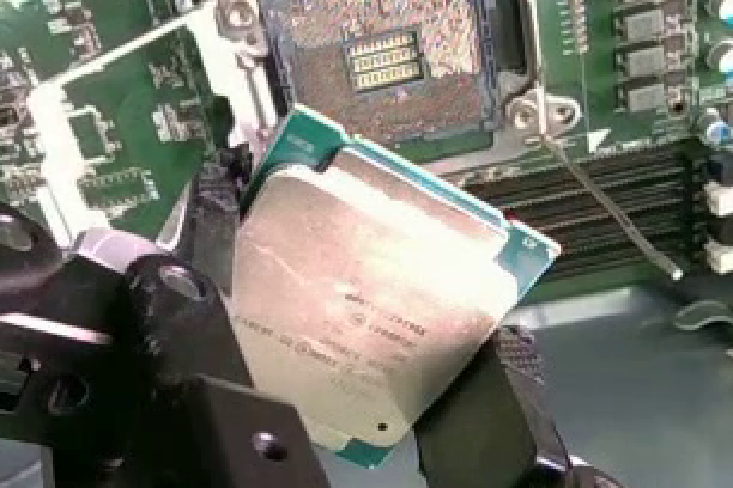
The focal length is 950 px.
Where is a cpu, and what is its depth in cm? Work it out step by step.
Location: (372, 319)
Opposite edges: (237, 233), (468, 359)
Span in the image = sqrt((468 - 237)^2 + (359 - 233)^2) = 263 px
Actual span ≈ 4.0 cm
Distance from the camera = focal length * actual span / span in the image = 950 * 4.0 / 263 = 14.4 cm
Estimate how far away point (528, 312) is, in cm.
31.1
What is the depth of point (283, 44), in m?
0.258
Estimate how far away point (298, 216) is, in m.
0.137
